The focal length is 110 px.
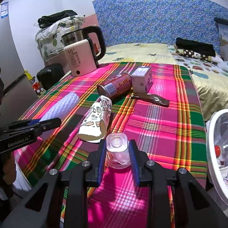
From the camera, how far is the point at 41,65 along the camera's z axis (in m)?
1.066

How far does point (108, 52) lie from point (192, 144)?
3.784 ft

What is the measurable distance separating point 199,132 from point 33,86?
4.174 ft

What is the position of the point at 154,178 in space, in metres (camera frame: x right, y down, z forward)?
(0.026, 0.043, 0.059)

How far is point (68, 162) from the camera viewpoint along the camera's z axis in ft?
0.543

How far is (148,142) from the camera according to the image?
6.63 inches

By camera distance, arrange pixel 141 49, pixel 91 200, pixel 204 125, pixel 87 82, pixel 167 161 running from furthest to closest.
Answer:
pixel 141 49 → pixel 87 82 → pixel 204 125 → pixel 167 161 → pixel 91 200

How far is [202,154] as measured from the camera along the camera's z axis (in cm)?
12.5

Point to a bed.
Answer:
(215, 87)

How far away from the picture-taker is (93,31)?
1.170 feet

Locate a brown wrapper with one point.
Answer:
(154, 99)

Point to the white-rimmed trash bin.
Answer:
(211,140)

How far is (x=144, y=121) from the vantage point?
20.2 centimetres

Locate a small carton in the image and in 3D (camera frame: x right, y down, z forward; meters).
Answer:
[141, 79], at (0.065, -0.082, 0.238)

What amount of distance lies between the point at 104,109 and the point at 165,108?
0.433 feet

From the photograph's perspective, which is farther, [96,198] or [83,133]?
[83,133]

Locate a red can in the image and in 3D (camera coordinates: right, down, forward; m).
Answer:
(115, 86), at (0.003, -0.064, 0.243)

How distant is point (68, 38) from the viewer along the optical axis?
35.4 cm

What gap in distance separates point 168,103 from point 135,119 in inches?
3.42

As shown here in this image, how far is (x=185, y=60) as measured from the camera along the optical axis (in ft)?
2.111

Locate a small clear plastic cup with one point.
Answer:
[117, 151]

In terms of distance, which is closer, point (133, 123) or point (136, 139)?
point (136, 139)

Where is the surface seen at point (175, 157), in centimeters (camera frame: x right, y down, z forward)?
(9.5, 6.7, 13.8)
